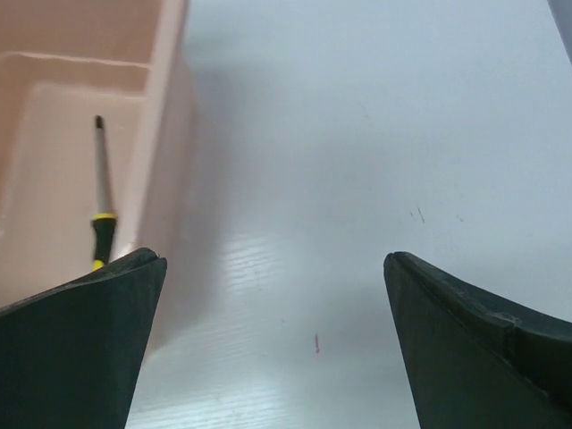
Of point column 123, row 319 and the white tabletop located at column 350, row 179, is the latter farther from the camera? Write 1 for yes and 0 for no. 1
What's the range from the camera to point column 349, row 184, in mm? 360 millimetres.
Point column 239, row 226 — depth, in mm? 353 millimetres.
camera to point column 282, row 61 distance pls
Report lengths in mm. 386 millimetres.
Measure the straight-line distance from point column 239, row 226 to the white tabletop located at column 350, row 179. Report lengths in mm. 112 millimetres.
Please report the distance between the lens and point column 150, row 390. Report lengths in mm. 326 millimetres.
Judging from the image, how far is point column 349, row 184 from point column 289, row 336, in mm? 147 millimetres.
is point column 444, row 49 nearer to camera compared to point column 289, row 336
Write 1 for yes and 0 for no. 0
